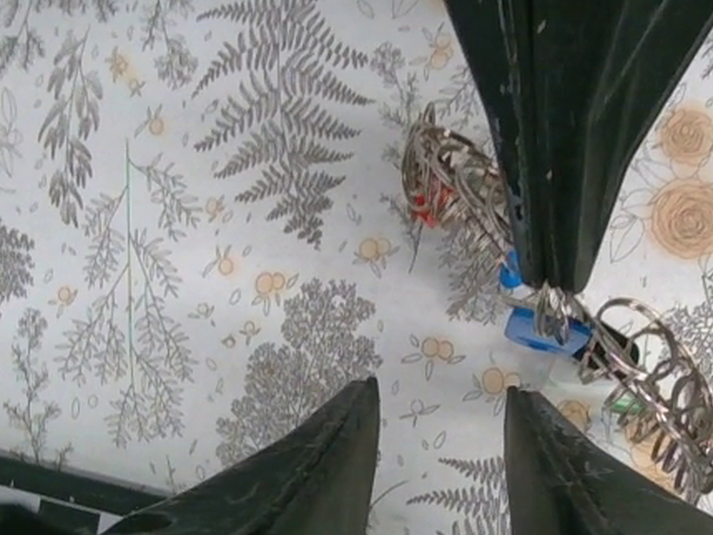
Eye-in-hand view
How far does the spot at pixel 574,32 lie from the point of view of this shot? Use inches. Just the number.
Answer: 4.4
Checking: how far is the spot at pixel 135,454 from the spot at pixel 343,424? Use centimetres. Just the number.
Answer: 32.2
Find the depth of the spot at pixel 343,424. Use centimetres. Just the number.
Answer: 11.4
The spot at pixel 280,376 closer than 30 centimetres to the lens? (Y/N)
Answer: N
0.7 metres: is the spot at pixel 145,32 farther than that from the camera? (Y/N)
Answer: N
